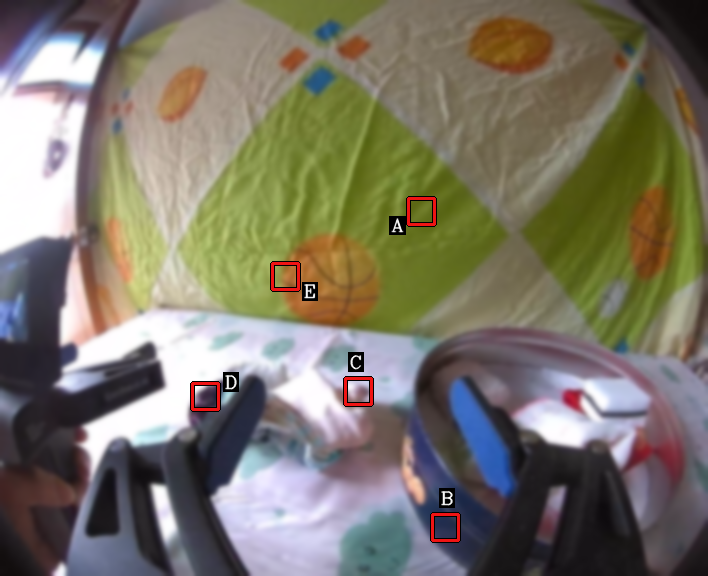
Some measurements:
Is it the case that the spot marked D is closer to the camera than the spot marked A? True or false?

True.

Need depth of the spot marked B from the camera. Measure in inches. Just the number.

4.3

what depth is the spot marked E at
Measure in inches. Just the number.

15.4

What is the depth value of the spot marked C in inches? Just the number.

8.6

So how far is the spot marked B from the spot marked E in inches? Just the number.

14.2

